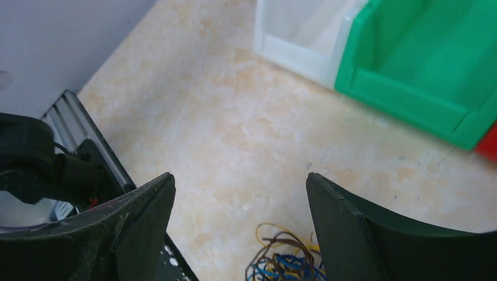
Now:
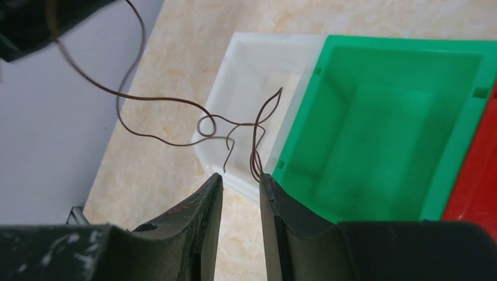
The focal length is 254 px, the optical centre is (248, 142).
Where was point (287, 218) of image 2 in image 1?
on the gripper
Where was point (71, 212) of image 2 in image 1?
[63, 96]
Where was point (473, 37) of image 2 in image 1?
out of view
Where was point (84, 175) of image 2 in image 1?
[90, 60]
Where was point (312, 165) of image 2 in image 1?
[384, 38]
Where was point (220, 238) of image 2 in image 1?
[245, 119]
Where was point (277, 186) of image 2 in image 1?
on the gripper
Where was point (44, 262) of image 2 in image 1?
on the gripper
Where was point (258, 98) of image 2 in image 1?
out of view
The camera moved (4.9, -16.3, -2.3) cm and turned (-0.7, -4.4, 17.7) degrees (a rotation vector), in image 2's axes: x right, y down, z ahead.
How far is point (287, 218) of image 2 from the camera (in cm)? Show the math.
Match in image 1: it moves with the camera, so can't triangulate
Estimated depth ≈ 8.1 cm
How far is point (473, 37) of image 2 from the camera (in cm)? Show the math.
Match in image 1: out of view, so can't triangulate
Estimated depth ≈ 22.6 cm
